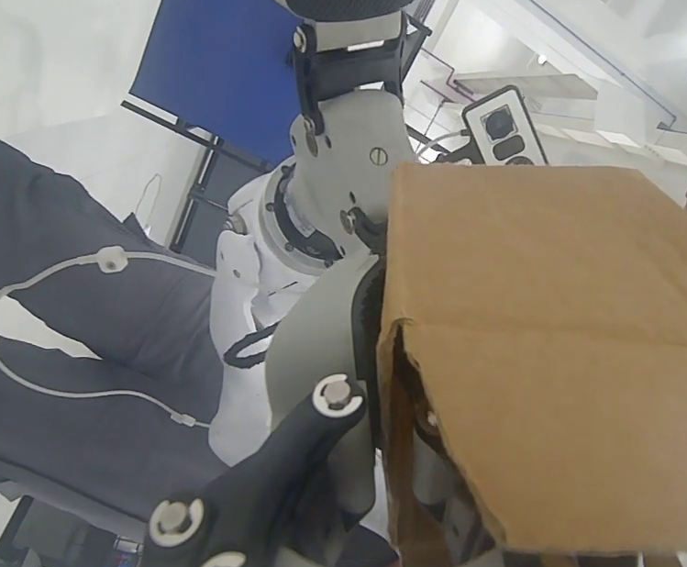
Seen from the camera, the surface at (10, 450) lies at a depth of 60 cm.
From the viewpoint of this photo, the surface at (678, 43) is 606 cm away.
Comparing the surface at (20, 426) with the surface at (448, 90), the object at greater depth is the surface at (448, 90).
